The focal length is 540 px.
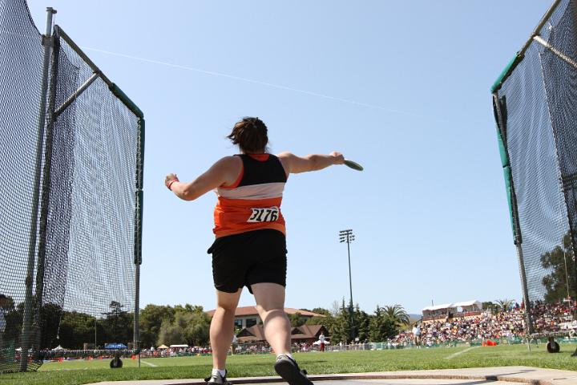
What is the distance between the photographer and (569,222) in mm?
6461

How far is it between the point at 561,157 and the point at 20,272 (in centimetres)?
673

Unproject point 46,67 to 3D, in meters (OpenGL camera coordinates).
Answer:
(-3.28, 1.69, -7.36)

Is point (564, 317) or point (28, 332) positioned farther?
point (564, 317)

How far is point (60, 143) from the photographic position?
296 inches

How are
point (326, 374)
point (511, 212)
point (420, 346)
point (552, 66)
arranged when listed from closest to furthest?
point (326, 374) → point (552, 66) → point (511, 212) → point (420, 346)

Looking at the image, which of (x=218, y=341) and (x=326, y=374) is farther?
(x=326, y=374)

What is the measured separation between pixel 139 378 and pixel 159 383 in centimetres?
113

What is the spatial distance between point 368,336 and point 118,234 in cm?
5968

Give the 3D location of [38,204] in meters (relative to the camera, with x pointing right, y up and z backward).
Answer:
(-3.16, -0.16, -6.82)

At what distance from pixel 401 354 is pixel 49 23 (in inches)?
533

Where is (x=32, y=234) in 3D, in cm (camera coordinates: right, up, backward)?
(-316, -52, -668)

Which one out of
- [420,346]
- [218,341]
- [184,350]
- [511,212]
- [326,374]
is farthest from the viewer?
[184,350]

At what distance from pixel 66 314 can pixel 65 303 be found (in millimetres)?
157

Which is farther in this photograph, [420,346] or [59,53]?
[420,346]

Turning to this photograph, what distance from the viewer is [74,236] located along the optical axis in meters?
7.79

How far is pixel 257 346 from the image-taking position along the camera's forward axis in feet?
191

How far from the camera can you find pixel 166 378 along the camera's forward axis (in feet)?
19.4

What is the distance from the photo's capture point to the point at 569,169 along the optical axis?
642 cm

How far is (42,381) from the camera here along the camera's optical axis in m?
5.13

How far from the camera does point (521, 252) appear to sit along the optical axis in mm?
9312

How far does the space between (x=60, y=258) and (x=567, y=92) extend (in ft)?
22.3

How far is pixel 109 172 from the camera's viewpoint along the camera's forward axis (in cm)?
944
